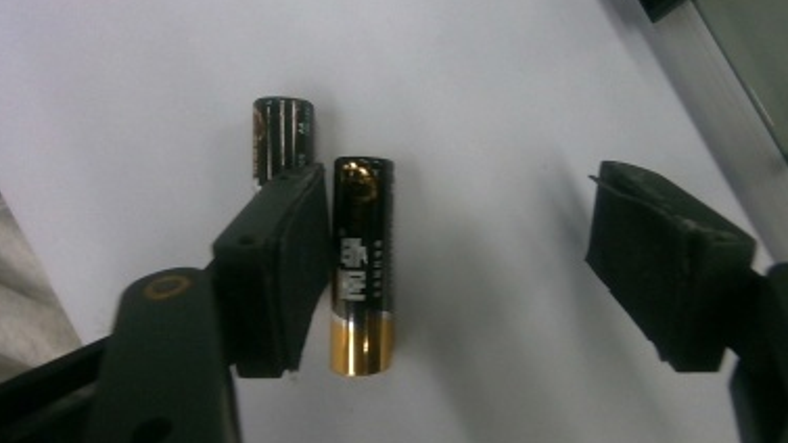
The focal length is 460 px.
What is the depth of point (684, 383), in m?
0.111
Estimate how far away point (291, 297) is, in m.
0.072
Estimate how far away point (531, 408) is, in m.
0.112
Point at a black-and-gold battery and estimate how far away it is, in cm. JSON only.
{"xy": [362, 324], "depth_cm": 10.2}
